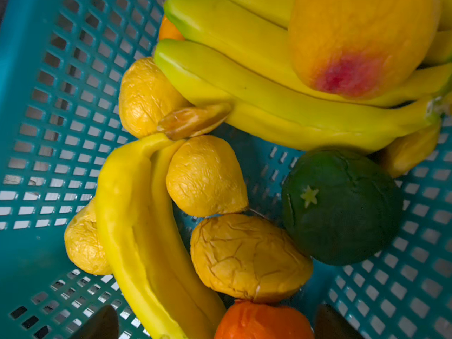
If you cut the picture in two and binned the half without the larger yellow fruit at (364, 25), which half, left or right, did you bin?
left

From the camera's viewpoint, would 'go left of the small yellow fruit at (205, 177)' be a good hint for finding the larger yellow fruit at (364, 25)?
no

Using screen coordinates where y increases downward, is the dy needed to move a cursor from the larger yellow fruit at (364, 25) to the small yellow fruit at (205, 177) positive or negative?
positive

If a background remover erased everything farther away than the nearer of the small yellow fruit at (205, 177) and the larger yellow fruit at (364, 25), would the small yellow fruit at (205, 177) survive?
no

Should the photographer's focus distance for the small yellow fruit at (205, 177) be set nearer or farther compared with that for the larger yellow fruit at (364, 25)?
farther

Where should a text box go to avoid covering the blue basket at (444, 300), left or right?
left

